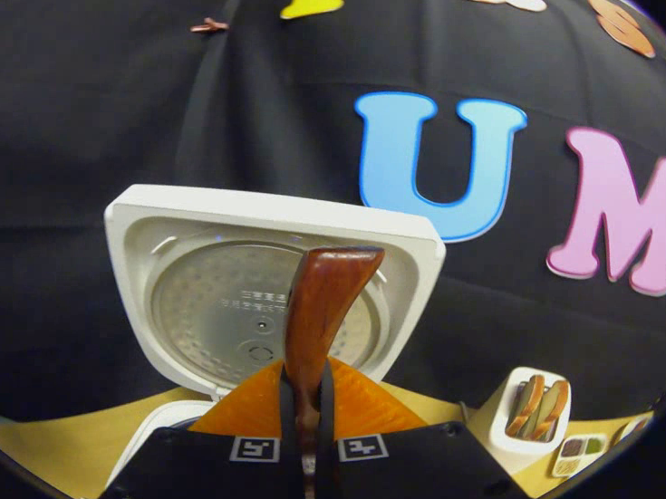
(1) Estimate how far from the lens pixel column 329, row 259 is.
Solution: Maybe 9.7 centimetres.
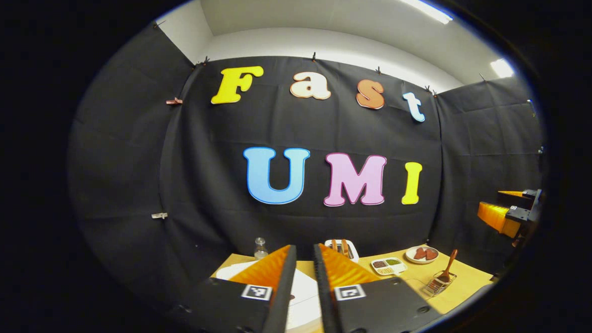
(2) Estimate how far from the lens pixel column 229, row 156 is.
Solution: Maybe 76.5 centimetres.
